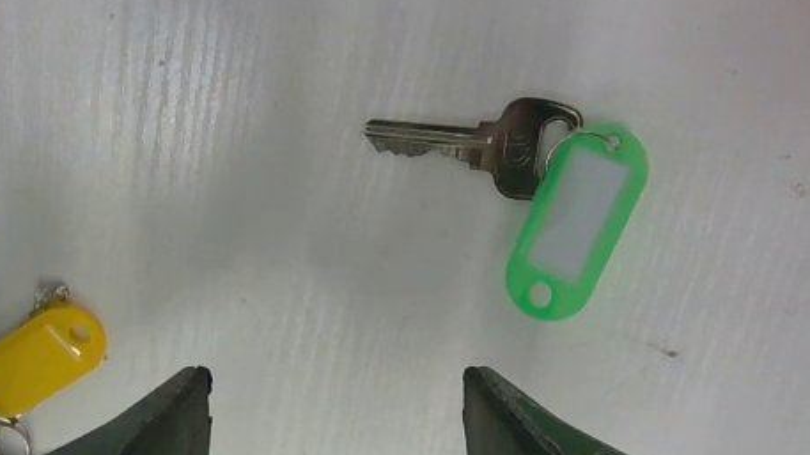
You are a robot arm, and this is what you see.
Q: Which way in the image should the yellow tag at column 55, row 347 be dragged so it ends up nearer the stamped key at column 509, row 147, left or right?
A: Right.
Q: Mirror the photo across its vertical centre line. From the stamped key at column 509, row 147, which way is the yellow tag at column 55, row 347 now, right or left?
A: Right.
